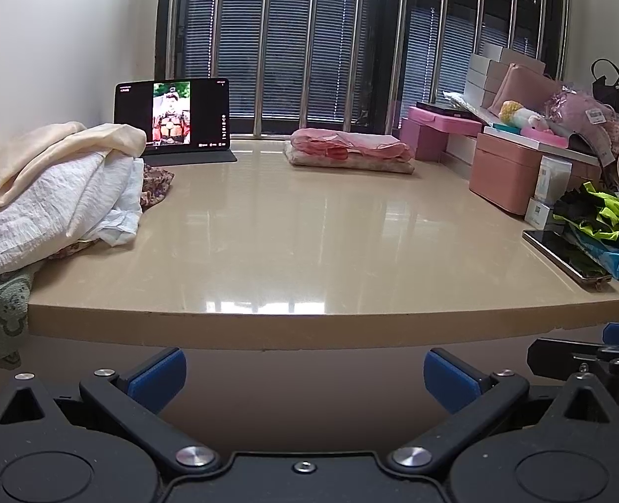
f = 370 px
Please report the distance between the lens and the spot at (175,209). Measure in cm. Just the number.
52.1
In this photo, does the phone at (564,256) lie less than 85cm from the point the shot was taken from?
Yes.
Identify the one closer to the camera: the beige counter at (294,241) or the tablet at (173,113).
beige counter
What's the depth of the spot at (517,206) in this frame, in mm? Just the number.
613
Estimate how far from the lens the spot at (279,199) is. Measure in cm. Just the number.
58.9
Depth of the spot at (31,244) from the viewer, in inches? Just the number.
12.0
